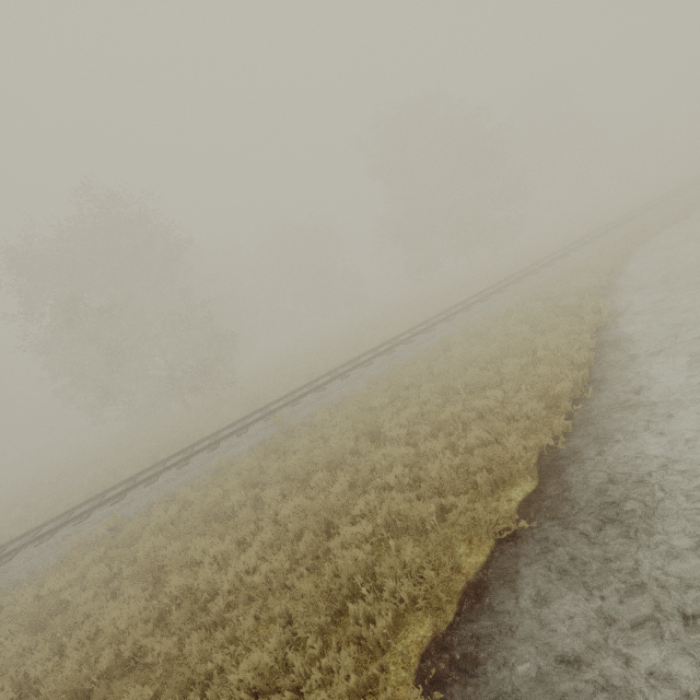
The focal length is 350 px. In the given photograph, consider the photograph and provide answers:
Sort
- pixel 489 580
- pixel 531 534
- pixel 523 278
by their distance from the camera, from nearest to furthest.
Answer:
pixel 489 580
pixel 531 534
pixel 523 278

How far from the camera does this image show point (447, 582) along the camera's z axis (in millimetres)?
4914

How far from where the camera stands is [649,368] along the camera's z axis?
25.8ft

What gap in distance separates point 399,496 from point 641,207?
29.5 metres

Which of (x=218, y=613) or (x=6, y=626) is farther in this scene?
(x=6, y=626)

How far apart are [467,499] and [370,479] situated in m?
2.51

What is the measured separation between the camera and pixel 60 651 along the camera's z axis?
7.02 m

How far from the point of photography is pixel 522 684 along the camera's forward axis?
360 cm

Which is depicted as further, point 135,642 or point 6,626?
point 6,626

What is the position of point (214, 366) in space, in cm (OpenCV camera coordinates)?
(-956, 120, 2478)

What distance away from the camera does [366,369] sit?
15.6 meters

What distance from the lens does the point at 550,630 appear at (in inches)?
155

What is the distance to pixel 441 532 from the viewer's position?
5.59 meters

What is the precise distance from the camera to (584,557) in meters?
4.54

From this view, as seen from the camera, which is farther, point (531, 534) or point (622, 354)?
point (622, 354)

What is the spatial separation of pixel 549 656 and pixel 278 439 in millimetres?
9856

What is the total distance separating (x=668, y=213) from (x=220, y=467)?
27.2 meters

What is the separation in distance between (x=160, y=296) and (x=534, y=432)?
31069 millimetres

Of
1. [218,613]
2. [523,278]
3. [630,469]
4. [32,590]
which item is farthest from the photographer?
[523,278]
